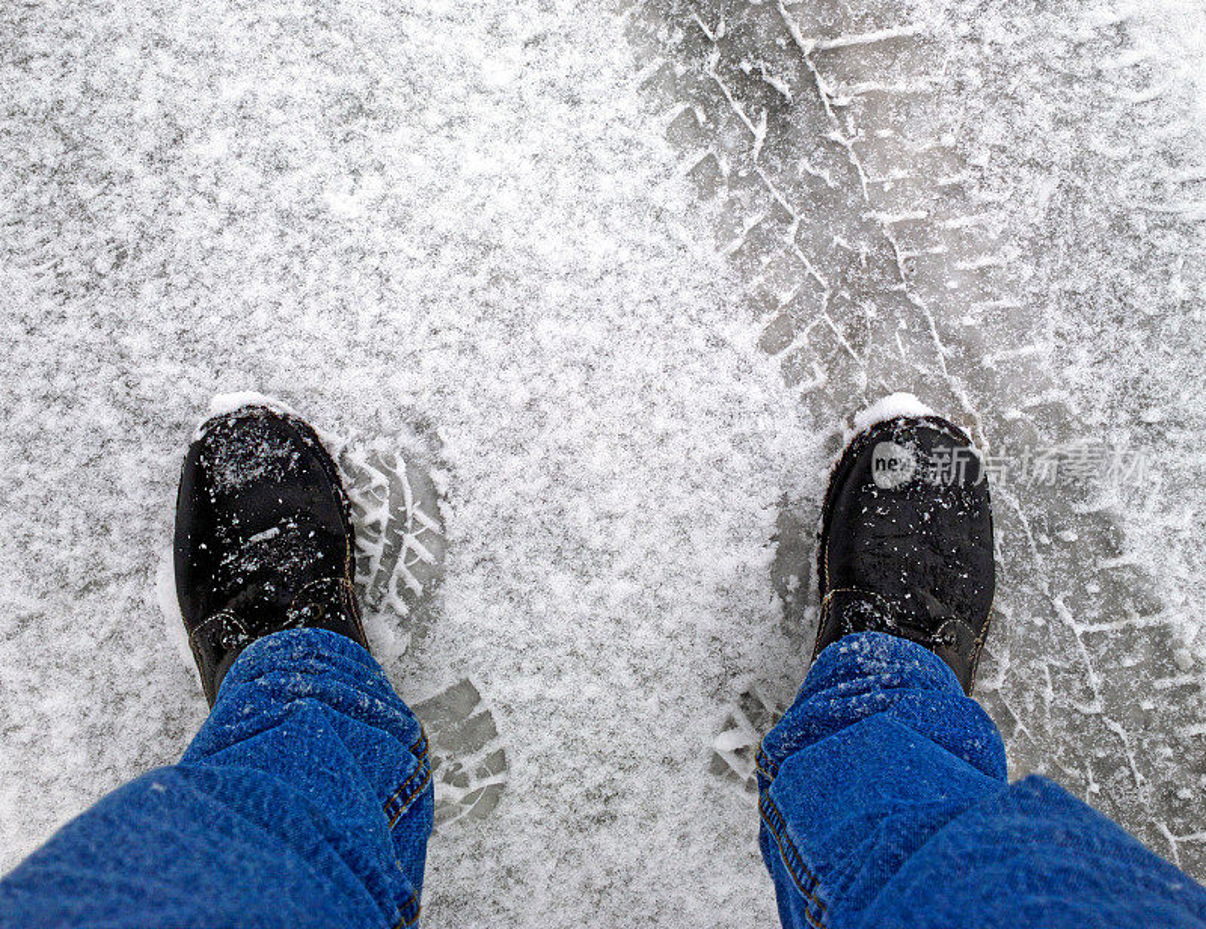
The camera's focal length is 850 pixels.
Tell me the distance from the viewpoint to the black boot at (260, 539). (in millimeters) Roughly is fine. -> 528mm
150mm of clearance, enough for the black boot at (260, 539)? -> Yes
